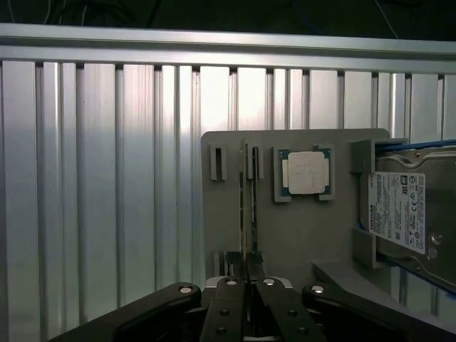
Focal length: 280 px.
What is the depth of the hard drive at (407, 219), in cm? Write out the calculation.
Physical size ~ 10.1 cm
Endpoints: (407, 149), (407, 269)
Size in pixels = 269 - 149 = 120 px
Distance from the camera = focal length * physical size / size in pixels = 280 * 10.1 / 120 = 23.6 cm
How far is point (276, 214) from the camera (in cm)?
29.6
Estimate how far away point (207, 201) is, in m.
0.29
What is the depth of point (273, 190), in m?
0.29
